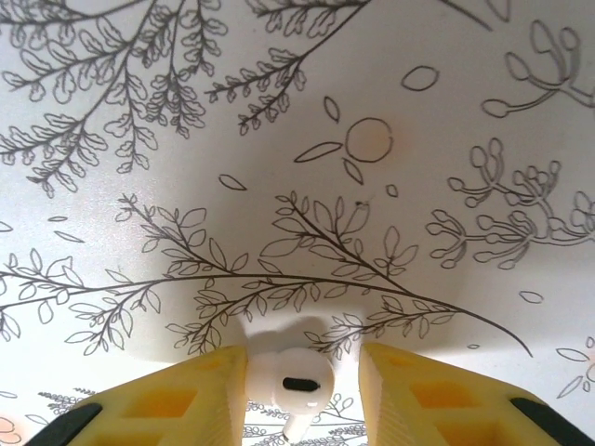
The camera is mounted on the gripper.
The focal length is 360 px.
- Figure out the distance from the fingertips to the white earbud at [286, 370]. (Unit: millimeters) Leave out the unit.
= 6
